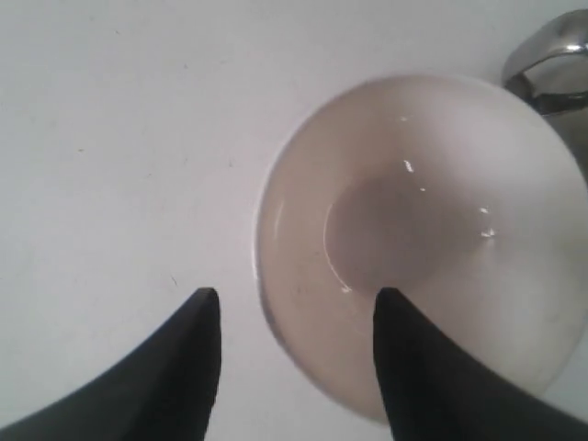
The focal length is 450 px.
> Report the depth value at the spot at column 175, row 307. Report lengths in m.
0.191 metres
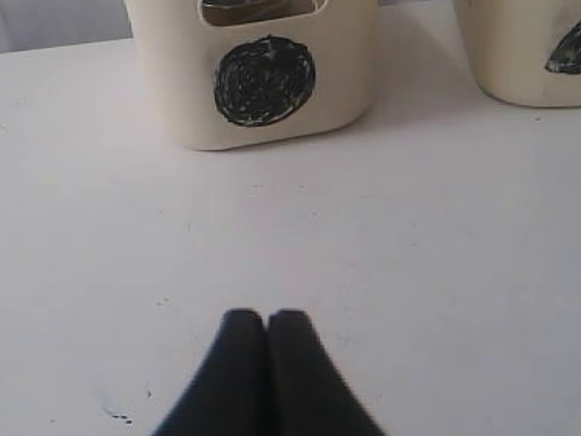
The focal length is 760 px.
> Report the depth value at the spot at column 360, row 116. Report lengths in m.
0.549 metres
